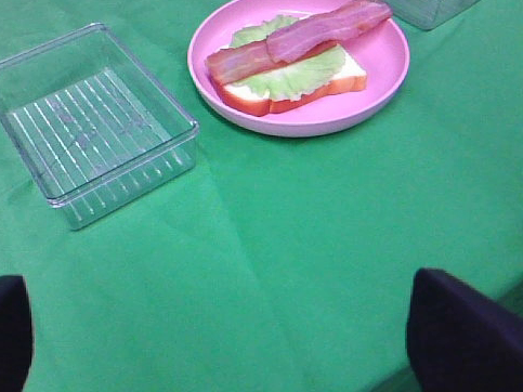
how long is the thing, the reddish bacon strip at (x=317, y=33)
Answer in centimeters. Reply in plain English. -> The overall length of the reddish bacon strip at (x=317, y=33) works out to 19.1 cm.
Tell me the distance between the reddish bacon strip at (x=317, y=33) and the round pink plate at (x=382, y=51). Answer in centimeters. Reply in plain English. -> A straight line from the reddish bacon strip at (x=317, y=33) to the round pink plate at (x=382, y=51) would be 6.9 cm long.
